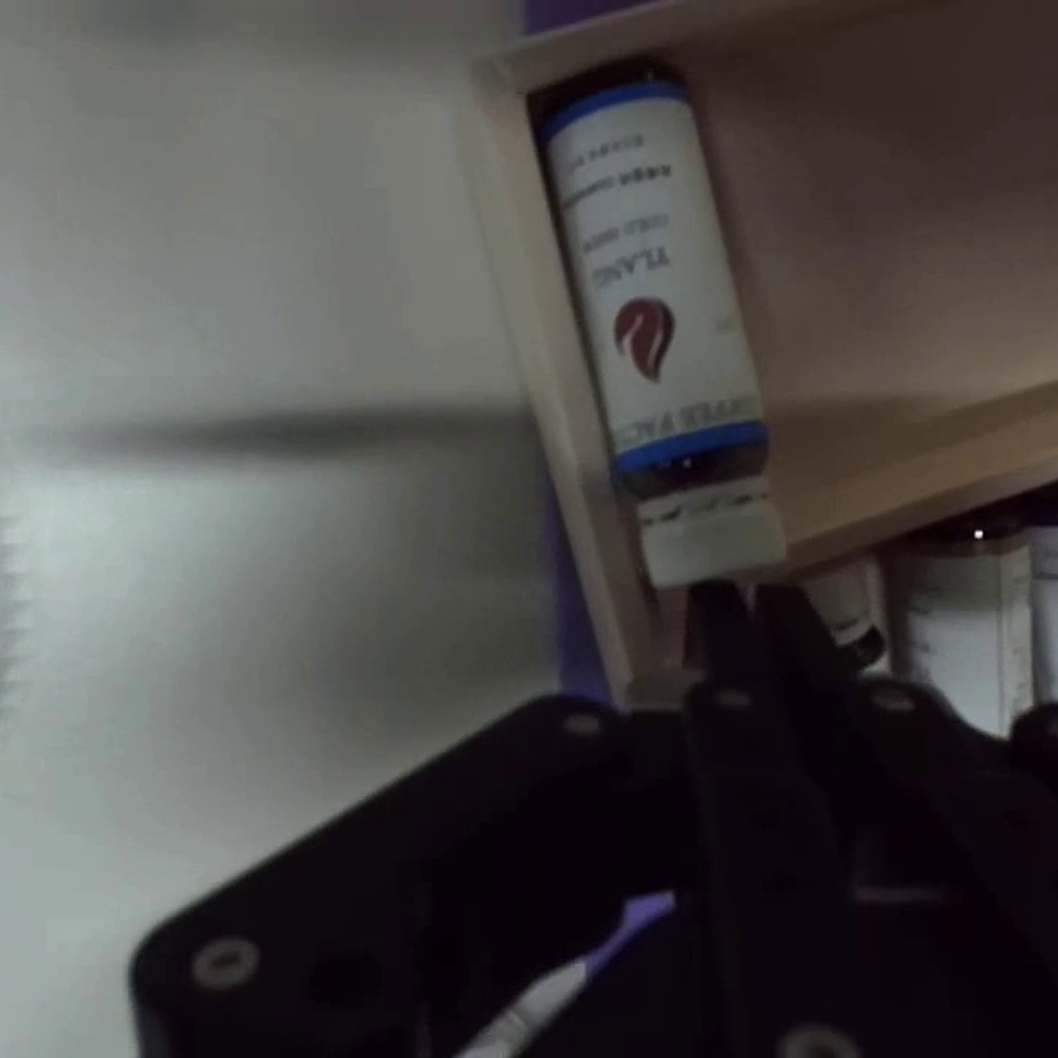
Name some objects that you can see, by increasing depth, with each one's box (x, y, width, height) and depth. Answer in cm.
- small white labeled bottle: [535, 60, 251, 528], 16.5 cm
- small white labeled bottle: [890, 507, 144, 231], 19.9 cm

